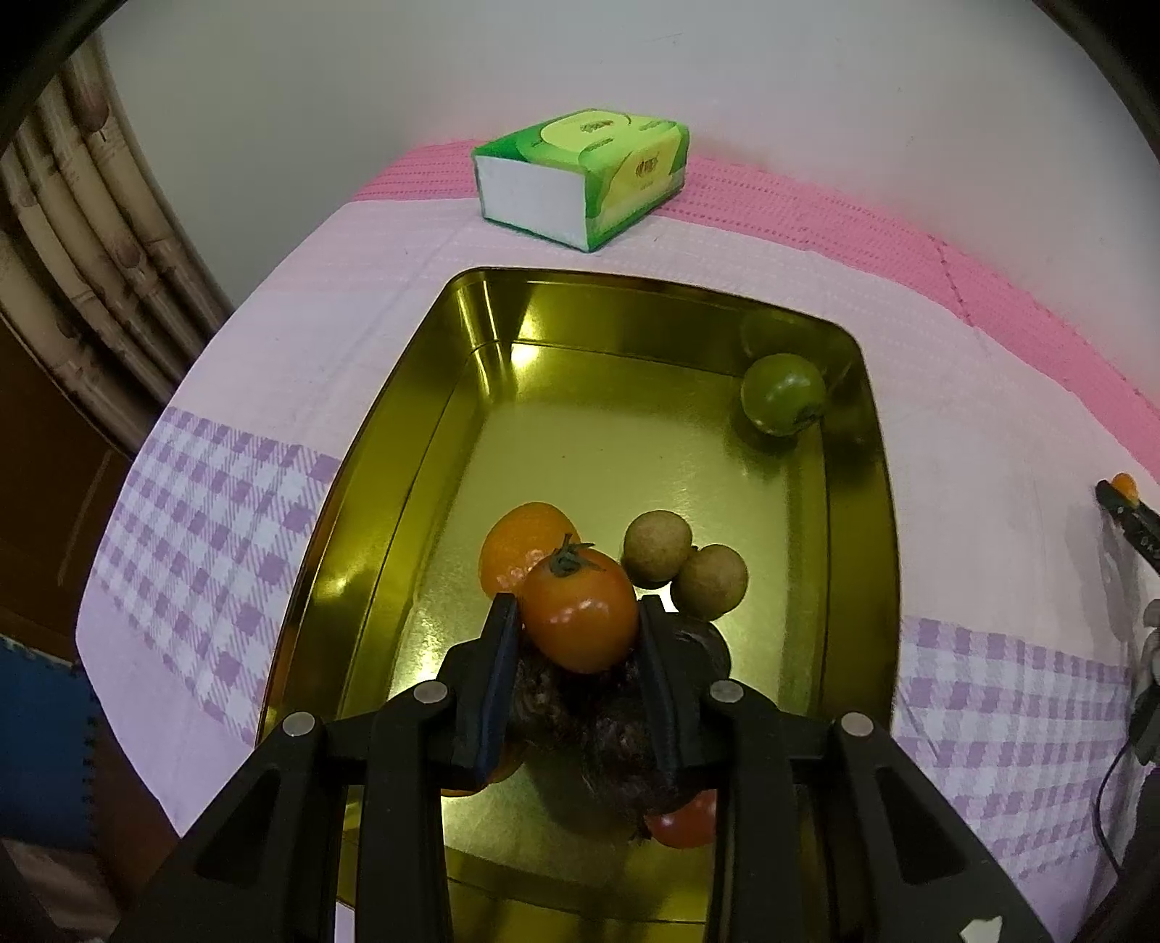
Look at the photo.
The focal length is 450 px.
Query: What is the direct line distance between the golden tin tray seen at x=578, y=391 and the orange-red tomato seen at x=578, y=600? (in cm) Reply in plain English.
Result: Straight-line distance, the golden tin tray seen at x=578, y=391 to the orange-red tomato seen at x=578, y=600: 11.8 centimetres.
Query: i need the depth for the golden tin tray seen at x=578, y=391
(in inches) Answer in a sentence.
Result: The distance between the lens and the golden tin tray seen at x=578, y=391 is 7.7 inches.
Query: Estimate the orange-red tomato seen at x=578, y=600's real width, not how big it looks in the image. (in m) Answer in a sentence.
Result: The orange-red tomato seen at x=578, y=600 is roughly 0.028 metres across.
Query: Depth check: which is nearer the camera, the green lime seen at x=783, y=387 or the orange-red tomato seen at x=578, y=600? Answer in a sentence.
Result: Comparing the green lime seen at x=783, y=387 and the orange-red tomato seen at x=578, y=600, the smaller distance from the camera belongs to the orange-red tomato.
